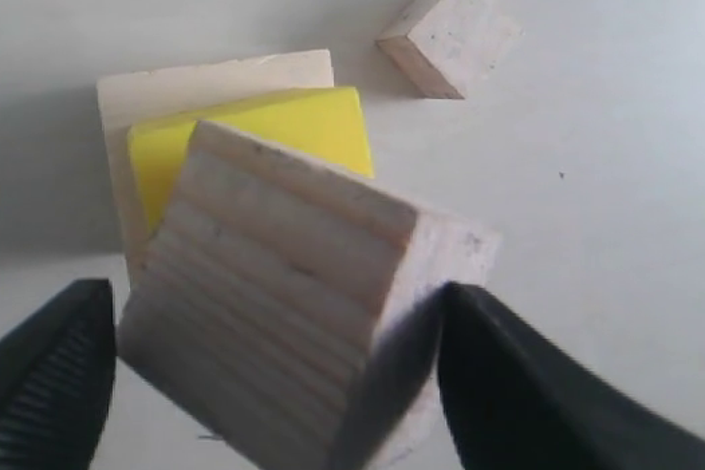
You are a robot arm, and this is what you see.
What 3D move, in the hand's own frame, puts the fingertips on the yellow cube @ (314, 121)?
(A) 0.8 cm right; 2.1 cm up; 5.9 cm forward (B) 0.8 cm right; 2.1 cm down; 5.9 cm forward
A
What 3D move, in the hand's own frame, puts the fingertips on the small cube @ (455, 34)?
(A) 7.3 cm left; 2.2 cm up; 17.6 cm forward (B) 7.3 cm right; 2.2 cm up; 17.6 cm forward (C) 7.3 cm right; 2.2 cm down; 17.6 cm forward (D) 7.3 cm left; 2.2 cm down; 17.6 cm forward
B
